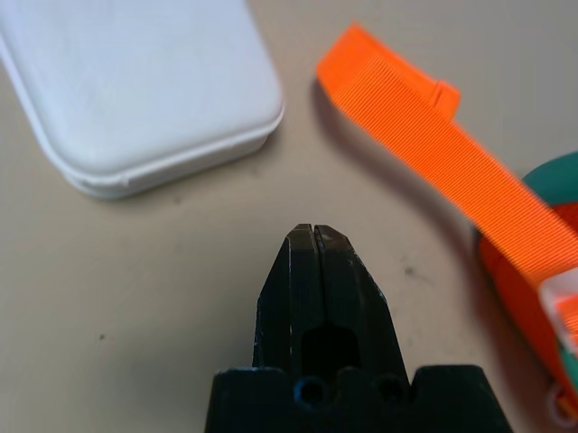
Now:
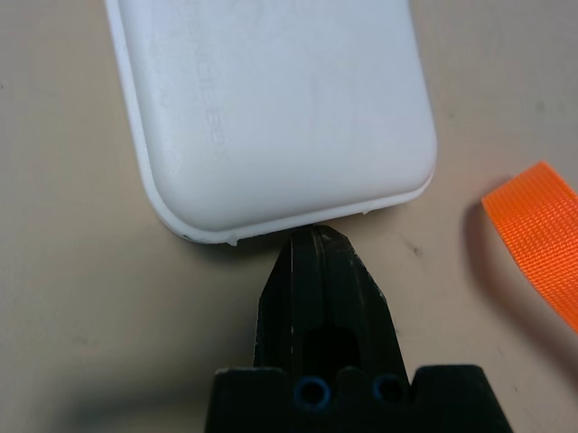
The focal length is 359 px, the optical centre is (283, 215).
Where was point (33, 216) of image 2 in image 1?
out of view
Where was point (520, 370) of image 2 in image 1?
[368, 199]
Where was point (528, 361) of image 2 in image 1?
[375, 192]
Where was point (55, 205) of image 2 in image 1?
out of view
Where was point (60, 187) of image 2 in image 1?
out of view
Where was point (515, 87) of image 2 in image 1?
out of view
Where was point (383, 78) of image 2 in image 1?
out of view
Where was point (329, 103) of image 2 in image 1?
out of view
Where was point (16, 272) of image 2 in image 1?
out of view
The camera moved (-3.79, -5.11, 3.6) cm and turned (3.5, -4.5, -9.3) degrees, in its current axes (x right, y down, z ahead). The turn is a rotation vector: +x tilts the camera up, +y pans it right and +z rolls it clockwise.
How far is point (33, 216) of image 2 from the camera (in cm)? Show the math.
Match in image 1: out of view, so can't triangulate
Depth ≈ 9.7 cm
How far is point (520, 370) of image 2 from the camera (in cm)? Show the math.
Match in image 1: (368, 199)
Lens distortion: small
Without the rotation = (368, 199) rotated by (-3.5, 4.5, 9.3) degrees = (398, 237)
Parallax in y = 237 - 370 = -133 px
Pixels from centre = 237 - 215 = 22 px
Depth = (focal length · move down - pixels from centre · move ahead) / parallax = (359 · (-5.11) - 22 · 3.6) / (-133) = (-1834.49 - 79.2) / (-133) = -1913.69 / (-133) = 14.4 cm
